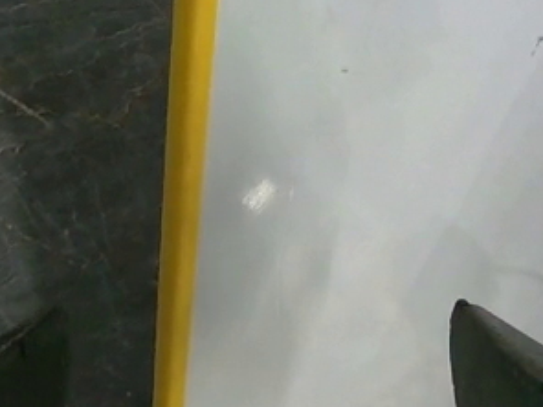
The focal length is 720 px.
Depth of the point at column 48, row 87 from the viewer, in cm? 28.1 cm
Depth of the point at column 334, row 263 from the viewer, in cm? 19.3 cm
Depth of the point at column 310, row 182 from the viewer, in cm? 16.8 cm
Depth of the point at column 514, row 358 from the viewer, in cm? 11.7 cm
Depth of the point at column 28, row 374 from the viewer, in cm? 11.8 cm
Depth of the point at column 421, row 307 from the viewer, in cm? 25.0 cm
